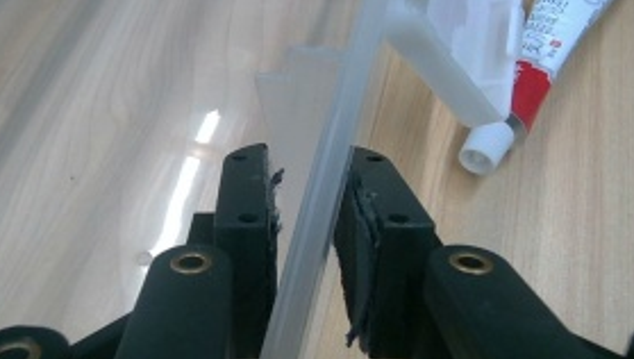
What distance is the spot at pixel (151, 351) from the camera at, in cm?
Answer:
5.7
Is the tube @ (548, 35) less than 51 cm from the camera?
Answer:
Yes.
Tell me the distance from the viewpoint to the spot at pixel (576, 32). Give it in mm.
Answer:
212
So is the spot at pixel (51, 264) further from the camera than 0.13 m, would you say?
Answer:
Yes.
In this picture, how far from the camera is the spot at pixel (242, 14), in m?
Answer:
0.243
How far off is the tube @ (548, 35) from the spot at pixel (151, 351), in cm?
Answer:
20.3
